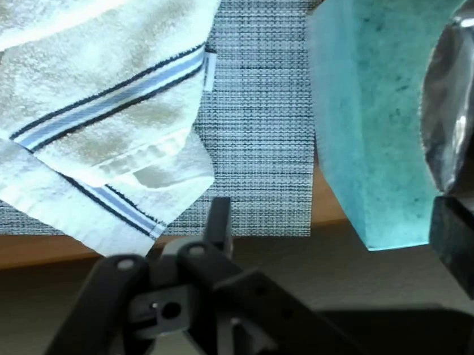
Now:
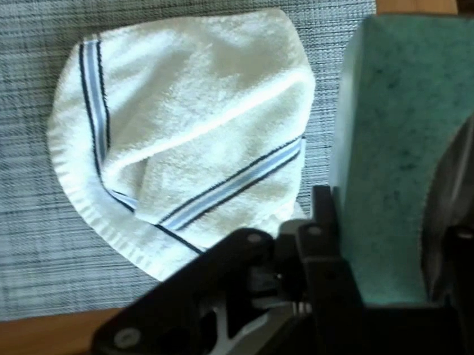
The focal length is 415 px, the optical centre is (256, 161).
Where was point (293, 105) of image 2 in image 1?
[189, 1]
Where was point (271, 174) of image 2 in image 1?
[158, 94]
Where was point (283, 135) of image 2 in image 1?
[175, 42]
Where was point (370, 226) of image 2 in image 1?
moved
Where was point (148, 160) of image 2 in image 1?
[1, 57]
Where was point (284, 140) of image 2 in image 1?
[177, 49]
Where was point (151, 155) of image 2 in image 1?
[2, 50]
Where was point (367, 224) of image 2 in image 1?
moved
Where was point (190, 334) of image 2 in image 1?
on the gripper
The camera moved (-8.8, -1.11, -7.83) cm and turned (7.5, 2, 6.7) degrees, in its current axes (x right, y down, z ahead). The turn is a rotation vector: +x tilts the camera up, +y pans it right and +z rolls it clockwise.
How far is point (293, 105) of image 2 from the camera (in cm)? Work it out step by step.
Match in image 1: (189, 1)
Lens distortion: small
Without the rotation = (189, 1) rotated by (-7.5, -2, -6.7) degrees = (162, 69)
Disparity in x = 162 - 293 = -131 px
Pixels from centre = 162 - 256 = -94 px
Depth = (focal length * move right - pixels from centre * move ahead) / disparity = (415 * (-8.8) - (-94) * (-7.83)) / (-131) = (-3652 - 736.02) / (-131) = -4388.02 / (-131) = 33.5 cm
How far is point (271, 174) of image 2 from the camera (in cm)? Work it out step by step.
Match in image 1: (158, 94)
Lens distortion: small
Without the rotation = (158, 94) rotated by (-7.5, -2, -6.7) degrees = (140, 161)
Disparity in x = 140 - 271 = -131 px
Pixels from centre = 140 - 256 = -116 px
Depth = (focal length * move right - pixels from centre * move ahead) / disparity = (415 * (-8.8) - (-116) * (-7.83)) / (-131) = (-3652 - 908.28) / (-131) = -4560.28 / (-131) = 34.8 cm
